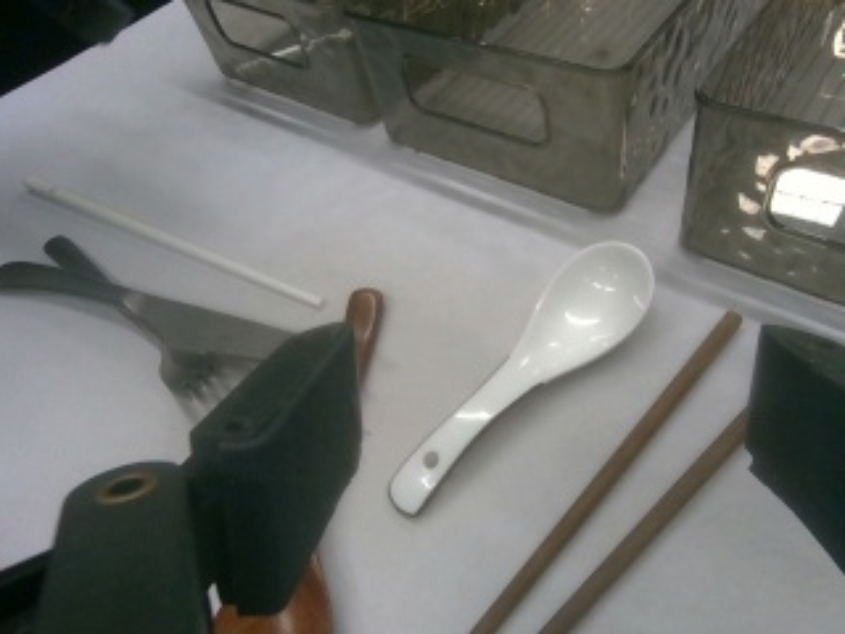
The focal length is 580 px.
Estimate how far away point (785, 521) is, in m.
0.19
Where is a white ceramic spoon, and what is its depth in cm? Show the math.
Pixel: (592, 305)
Opposite edges: (394, 503), (643, 254)
Span in the image = sqrt((643 - 394)**2 + (503 - 254)**2) = 352 px
Real span ~ 14.0 cm
Depth = focal length * real span / span in the image = 580 * 14.0 / 352 = 23.1 cm
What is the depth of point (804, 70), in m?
0.33
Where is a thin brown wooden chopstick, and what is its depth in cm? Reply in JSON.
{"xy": [698, 363], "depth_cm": 22.4}
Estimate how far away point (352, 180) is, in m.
0.32
